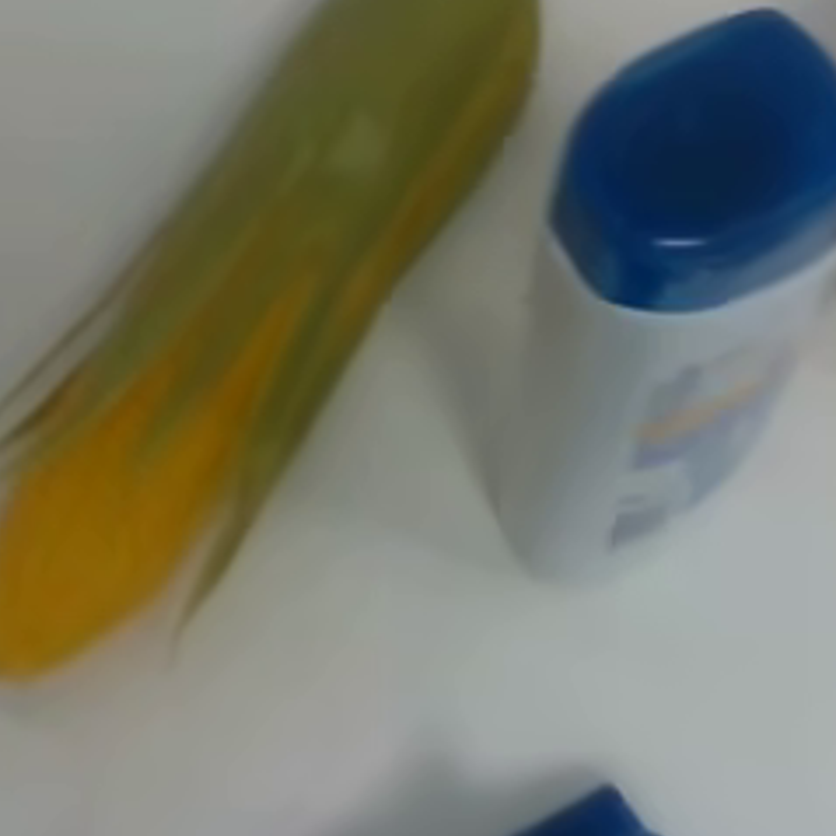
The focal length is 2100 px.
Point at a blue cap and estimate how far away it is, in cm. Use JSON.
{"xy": [722, 155], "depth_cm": 28.9}
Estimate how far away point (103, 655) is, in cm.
42.2
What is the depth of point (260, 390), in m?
0.408
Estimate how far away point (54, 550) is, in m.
0.395
